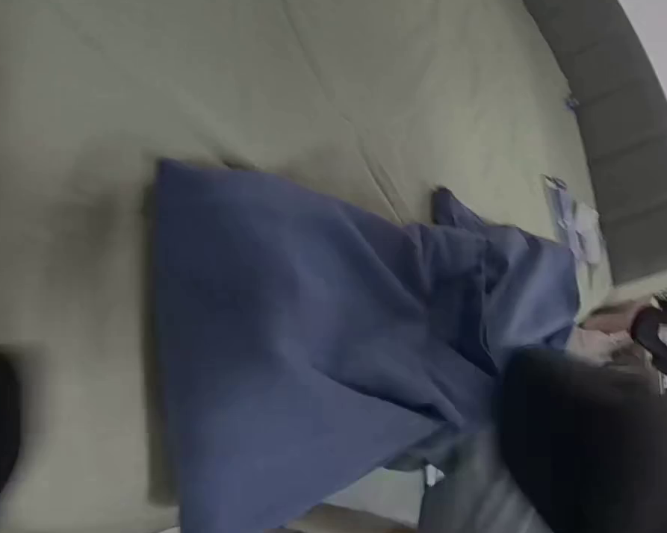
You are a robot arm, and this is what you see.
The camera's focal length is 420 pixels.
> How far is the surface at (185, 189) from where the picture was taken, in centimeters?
~17.7 cm.
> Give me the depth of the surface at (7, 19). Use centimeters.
~12.3 cm.
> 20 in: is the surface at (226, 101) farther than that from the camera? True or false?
False.
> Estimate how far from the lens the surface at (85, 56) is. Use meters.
~0.154 m.
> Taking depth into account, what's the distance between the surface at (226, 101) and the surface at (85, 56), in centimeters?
~8.5 cm.
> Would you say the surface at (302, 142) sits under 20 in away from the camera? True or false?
True.
